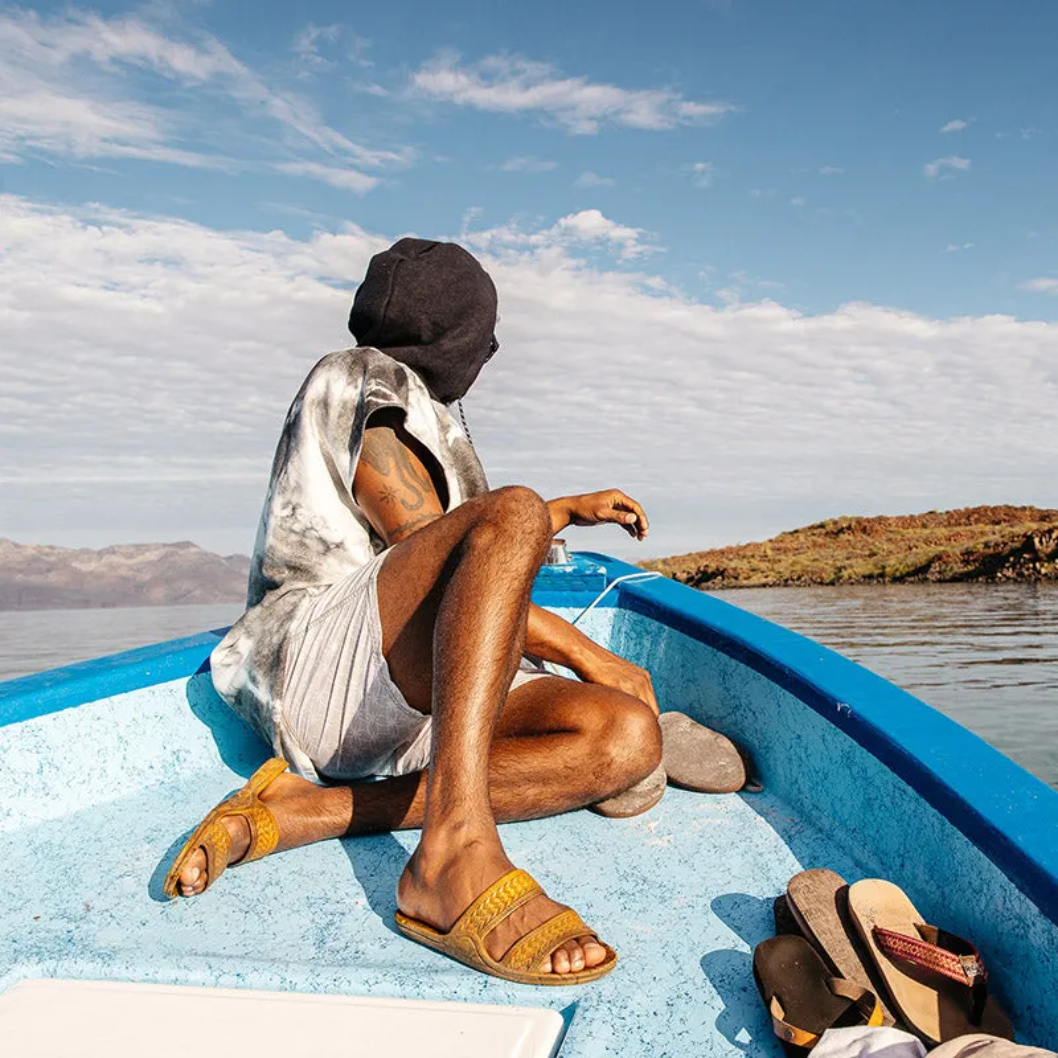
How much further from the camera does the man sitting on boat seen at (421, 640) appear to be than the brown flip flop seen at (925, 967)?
0.28 m more distance.
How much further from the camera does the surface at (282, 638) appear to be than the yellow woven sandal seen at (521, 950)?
0.41 m more distance.
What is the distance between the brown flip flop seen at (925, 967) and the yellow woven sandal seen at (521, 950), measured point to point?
Somewhere around 0.40 m.
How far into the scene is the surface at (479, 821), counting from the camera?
It's about 1.56 m away.
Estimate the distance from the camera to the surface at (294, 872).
Around 1.78 m.
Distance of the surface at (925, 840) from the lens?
The camera is 1.62 m from the surface at (925, 840).
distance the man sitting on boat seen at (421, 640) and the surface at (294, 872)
My estimate is 0.34 m.
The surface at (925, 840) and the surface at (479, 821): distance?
About 0.50 m apart.
